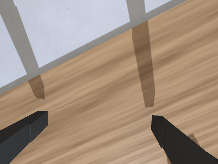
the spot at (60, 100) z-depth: 14.2 centimeters
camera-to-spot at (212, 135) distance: 14.3 centimeters
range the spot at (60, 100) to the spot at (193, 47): 13.1 centimeters
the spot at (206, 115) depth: 13.9 centimeters
